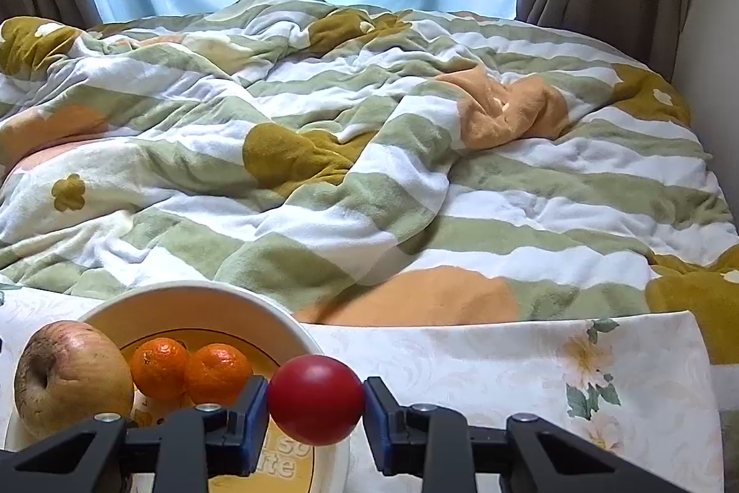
Printed on a clear overhead transparency and flipped over, which side of the apple @ (74,377) would the red fruit @ (317,399) show up on, right or left?
Left.
Using a heat-style depth colormap where near is light and far is dark, would the red fruit @ (317,399) or the apple @ (74,377) be the darker patch? Answer the red fruit @ (317,399) or the apple @ (74,377).
The apple.
Suppose the red fruit @ (317,399) and the apple @ (74,377) swapped positions. From the camera's view, which side of the red fruit @ (317,399) would the apple @ (74,377) sit on, left or right?
Right.
Which would a tape measure from the camera show a bigger reading for, the apple @ (74,377) or the red fruit @ (317,399)?
The apple.
